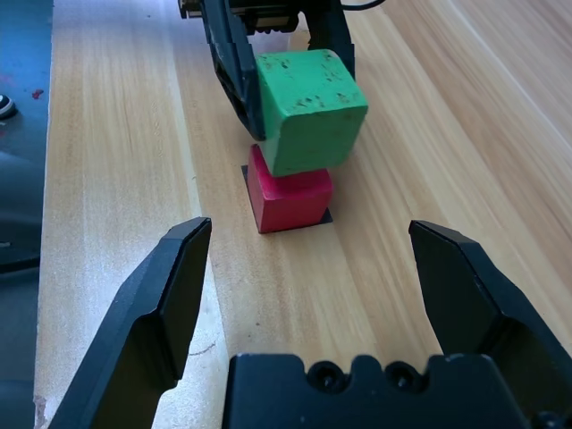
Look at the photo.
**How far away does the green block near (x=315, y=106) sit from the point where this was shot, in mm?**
The green block near (x=315, y=106) sits about 146mm away.

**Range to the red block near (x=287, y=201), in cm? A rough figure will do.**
19cm or so.

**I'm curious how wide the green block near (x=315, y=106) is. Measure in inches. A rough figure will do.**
I'd estimate 2in.

